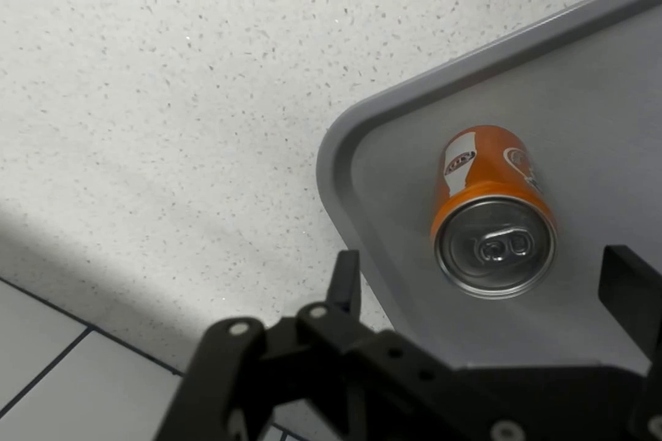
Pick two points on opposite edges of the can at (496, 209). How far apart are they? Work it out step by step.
Actual span ≈ 5.2 cm
Endpoints: (430, 236), (541, 192)
Apparent span = √((541 − 430)² + (236 − 192)²) = 119 px
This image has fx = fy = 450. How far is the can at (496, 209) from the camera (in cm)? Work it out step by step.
Depth = focal length × actual span / apparent span = 450 × 5.2 / 119 = 19.7 cm
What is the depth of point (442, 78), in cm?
25.3
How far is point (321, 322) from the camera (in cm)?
10.8
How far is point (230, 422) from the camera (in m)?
0.081
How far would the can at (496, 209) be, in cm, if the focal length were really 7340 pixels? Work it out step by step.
Depth = focal length × actual span / apparent span = 7340 × 5.2 / 119 = 320.7 cm
